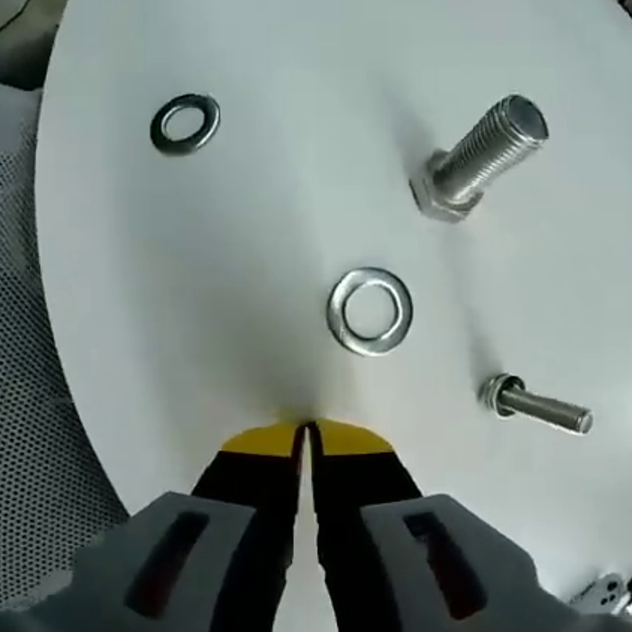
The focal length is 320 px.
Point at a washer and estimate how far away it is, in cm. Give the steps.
Location: (357, 279)
Edges: (369, 268), (369, 355)
Size in pixels = 355 - 268 = 87 px
Real size ≈ 3.7 cm
Distance = focal length × real size / size in pixels = 320 × 3.7 / 87 = 13.6 cm
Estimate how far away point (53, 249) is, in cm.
13.3
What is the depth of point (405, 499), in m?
0.063
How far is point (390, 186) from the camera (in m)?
0.136
